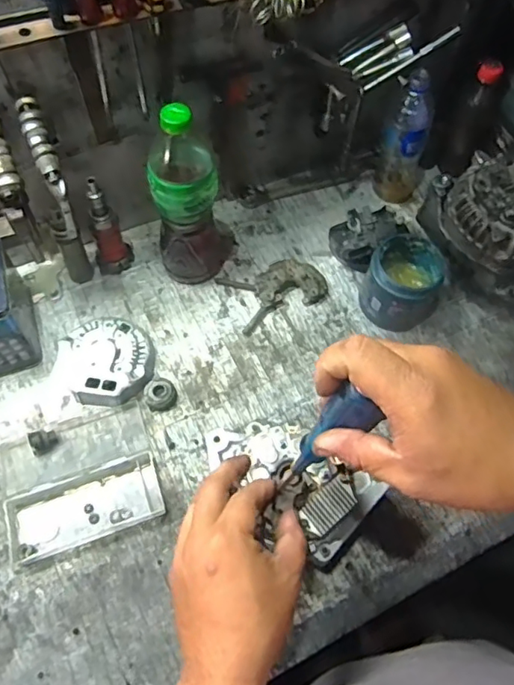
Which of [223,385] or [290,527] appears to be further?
[223,385]

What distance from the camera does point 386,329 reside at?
75.5 cm

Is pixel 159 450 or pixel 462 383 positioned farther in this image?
pixel 159 450

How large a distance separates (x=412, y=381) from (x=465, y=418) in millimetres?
34

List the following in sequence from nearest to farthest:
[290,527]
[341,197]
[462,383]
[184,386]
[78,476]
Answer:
1. [462,383]
2. [290,527]
3. [78,476]
4. [184,386]
5. [341,197]

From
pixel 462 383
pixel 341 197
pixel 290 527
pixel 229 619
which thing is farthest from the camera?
pixel 341 197

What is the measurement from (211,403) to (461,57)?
61.1 centimetres

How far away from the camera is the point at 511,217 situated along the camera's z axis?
2.105 ft

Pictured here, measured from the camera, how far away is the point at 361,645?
129.8cm

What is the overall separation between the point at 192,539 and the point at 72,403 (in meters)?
0.328

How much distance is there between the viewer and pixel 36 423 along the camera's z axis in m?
0.681

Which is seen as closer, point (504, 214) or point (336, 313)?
point (504, 214)

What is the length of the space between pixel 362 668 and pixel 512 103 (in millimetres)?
733

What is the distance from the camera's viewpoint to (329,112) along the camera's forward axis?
71.8cm

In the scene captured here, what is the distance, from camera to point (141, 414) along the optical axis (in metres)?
0.683

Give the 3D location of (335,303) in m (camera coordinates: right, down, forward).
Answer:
(0.111, -0.057, 0.771)

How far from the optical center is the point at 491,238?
2.153 ft

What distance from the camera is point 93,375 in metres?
0.664

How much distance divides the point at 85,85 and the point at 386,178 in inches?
18.59

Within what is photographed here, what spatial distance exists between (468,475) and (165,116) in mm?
440

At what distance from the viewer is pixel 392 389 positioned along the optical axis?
299 mm

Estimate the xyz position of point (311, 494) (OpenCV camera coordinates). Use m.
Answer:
(0.048, 0.131, 0.496)

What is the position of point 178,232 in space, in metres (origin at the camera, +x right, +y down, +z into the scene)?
(-0.096, -0.137, 0.672)
